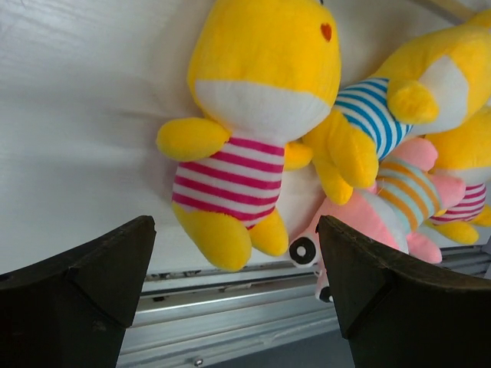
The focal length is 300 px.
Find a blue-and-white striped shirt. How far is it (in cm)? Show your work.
Pixel: (362, 101)
Opposite edges: (354, 84), (401, 140)
Apparent span = √((401 - 354)² + (140 - 84)²) = 73 px
Real span ≈ 6.1 cm
Distance = focal length · real span / apparent span = 300 · 6.1 / 73 = 25.1 cm
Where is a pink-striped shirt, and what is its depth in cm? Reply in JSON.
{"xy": [235, 183], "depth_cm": 19.3}
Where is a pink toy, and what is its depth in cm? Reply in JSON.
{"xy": [387, 212], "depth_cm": 29.8}
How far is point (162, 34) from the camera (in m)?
0.200
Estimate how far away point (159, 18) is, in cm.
19.6
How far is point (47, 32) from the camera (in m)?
0.170
